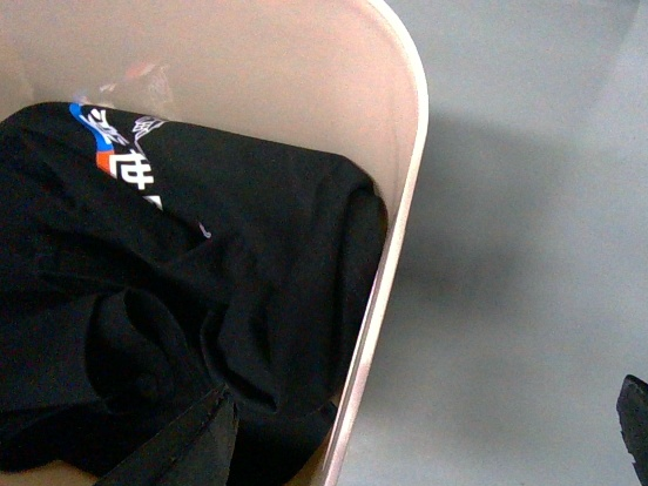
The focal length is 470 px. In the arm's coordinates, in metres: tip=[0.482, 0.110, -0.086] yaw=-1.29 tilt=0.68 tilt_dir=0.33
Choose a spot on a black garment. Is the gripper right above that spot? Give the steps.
Black garment: at (183, 264)
Where the gripper would land: (394, 368)
Error right in the picture: about -0.147 m
Error up in the picture: about 0.068 m
Picture right, in the arm's axes = (cos(yaw), sin(yaw)) = (cos(-1.29), sin(-1.29)) = (0.277, -0.961)
Picture up, in the arm's axes = (-sin(yaw), cos(yaw)) = (0.961, 0.277)
Move = error right * picture right + error up * picture up = -0.147 * (0.277, -0.961) + 0.068 * (0.961, 0.277) = (0.025, 0.160) m
New position = tip + move = (0.482, 0.110) + (0.025, 0.160) = (0.507, 0.270) m
Distance to move = sqrt(0.025^2 + 0.160^2) = 0.162 m
Lined up (within 0.02 m)? 0.162 >= 0.02, so no
